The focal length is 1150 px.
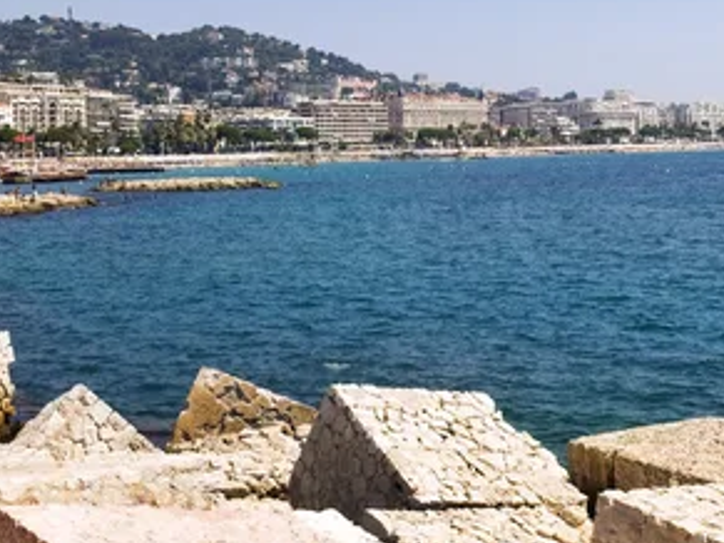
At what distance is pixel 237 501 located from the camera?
816 centimetres

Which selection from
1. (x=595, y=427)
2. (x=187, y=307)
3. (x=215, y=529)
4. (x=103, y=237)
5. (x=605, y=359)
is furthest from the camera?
(x=103, y=237)

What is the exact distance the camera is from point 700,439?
10451mm

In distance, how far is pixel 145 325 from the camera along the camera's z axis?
92.5ft

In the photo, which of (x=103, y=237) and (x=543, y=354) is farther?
(x=103, y=237)

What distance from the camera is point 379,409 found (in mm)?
8395

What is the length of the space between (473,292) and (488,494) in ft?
83.6

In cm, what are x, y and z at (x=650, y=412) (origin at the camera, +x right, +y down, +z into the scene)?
(448, 218, 1769)

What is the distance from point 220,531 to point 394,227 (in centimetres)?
5515

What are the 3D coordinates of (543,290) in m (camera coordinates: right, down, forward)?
(5.28, 0.54, 33.13)

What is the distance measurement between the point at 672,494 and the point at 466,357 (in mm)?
16800

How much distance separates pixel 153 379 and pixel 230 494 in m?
13.4

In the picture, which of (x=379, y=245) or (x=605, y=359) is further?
(x=379, y=245)

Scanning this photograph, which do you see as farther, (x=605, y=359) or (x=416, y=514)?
(x=605, y=359)

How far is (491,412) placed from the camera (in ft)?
28.8

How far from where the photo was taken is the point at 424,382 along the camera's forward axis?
20612 millimetres

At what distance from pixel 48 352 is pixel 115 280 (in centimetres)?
1388

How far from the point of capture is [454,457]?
26.4 feet

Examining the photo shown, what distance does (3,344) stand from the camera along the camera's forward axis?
15582 millimetres

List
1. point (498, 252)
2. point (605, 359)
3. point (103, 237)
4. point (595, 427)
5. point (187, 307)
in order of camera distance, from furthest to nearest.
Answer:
point (103, 237) → point (498, 252) → point (187, 307) → point (605, 359) → point (595, 427)

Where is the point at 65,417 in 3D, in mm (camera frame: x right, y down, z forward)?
(-2956, 1449, 11785)

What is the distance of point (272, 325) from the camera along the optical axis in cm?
2797

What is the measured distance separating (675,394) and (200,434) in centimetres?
883
